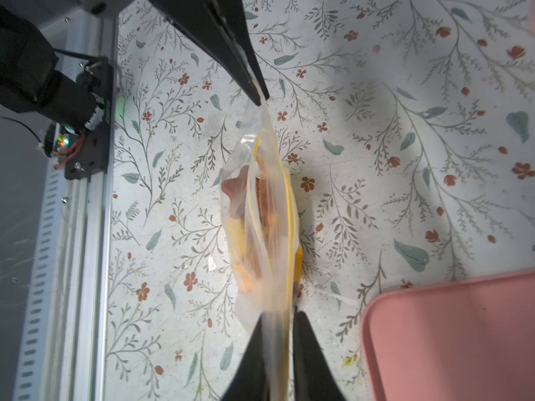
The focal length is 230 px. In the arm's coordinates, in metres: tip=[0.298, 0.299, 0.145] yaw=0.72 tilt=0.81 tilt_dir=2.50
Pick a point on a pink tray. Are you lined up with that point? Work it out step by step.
Pink tray: pixel (514, 336)
Where the gripper would land if lowered vertically: (287, 325)
Offset right in the image ≈ 0.155 m
Offset up in the image ≈ -0.022 m
Image right, in the arm's axes = (cos(yaw), sin(yaw)) = (cos(0.72), sin(0.72)) = (0.752, 0.659)
Image up, in the arm's axes = (-sin(yaw), cos(yaw)) = (-0.659, 0.752)
Move = offset right · image right + offset up · image up = 0.155 · (0.752, 0.659) + (-0.022) · (-0.659, 0.752) = (0.131, 0.086) m
New position = tip + move = (0.298, 0.299) + (0.131, 0.086) = (0.429, 0.385) m
Distance to move = √(0.131² + 0.086²) = 0.157 m
Lined up (within 0.02 m)? 0.157 ≥ 0.02, so no
